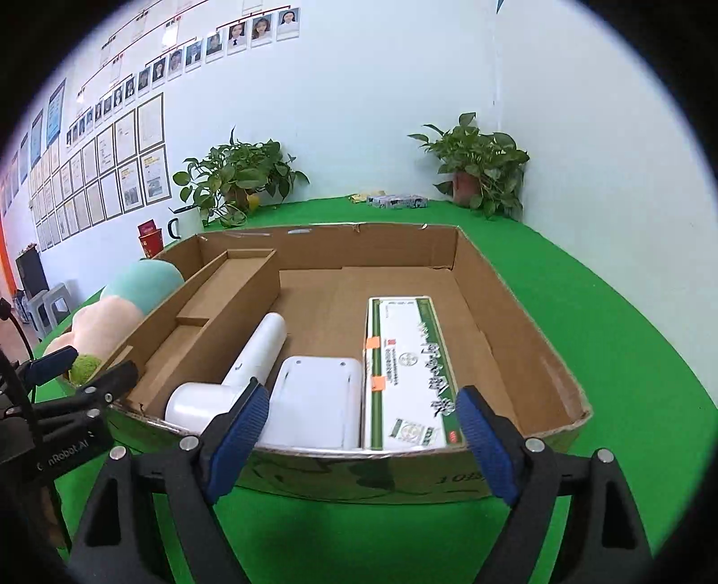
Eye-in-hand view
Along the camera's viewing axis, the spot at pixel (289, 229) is 0.405m out.
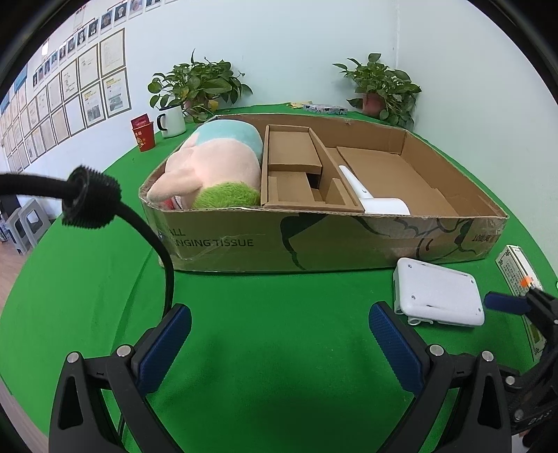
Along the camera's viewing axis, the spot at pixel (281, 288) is 0.186m out.
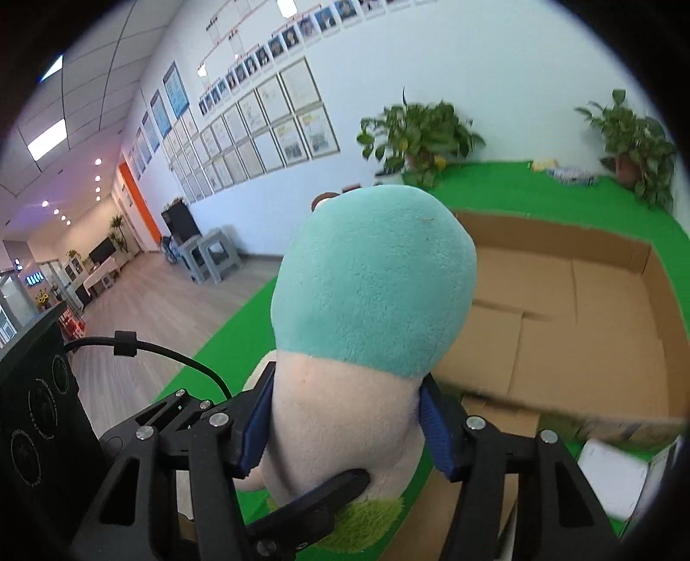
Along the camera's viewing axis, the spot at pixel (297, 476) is 0.082m out.
